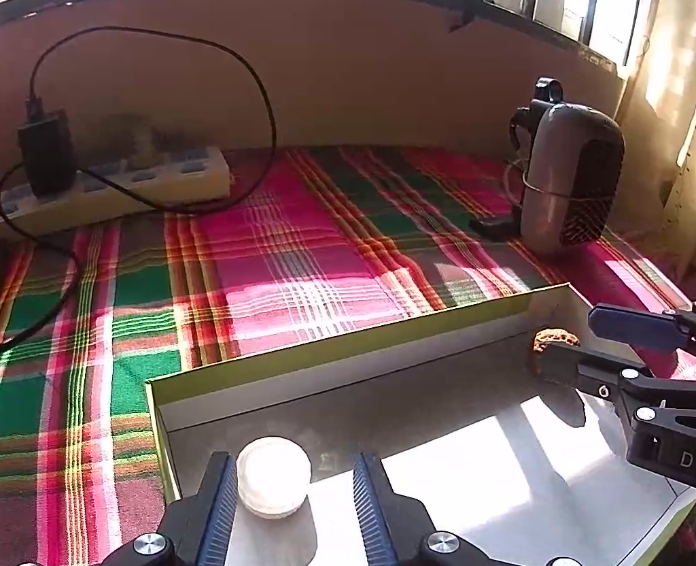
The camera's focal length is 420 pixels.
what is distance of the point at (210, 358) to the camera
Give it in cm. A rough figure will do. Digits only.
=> 20
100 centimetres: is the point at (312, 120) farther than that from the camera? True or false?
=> False.
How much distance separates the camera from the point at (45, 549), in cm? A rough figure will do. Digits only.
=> 10
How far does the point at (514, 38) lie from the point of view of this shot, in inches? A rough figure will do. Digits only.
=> 18
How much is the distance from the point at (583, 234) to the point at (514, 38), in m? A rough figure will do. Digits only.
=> 0.32
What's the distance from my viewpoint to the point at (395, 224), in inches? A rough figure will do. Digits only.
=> 13
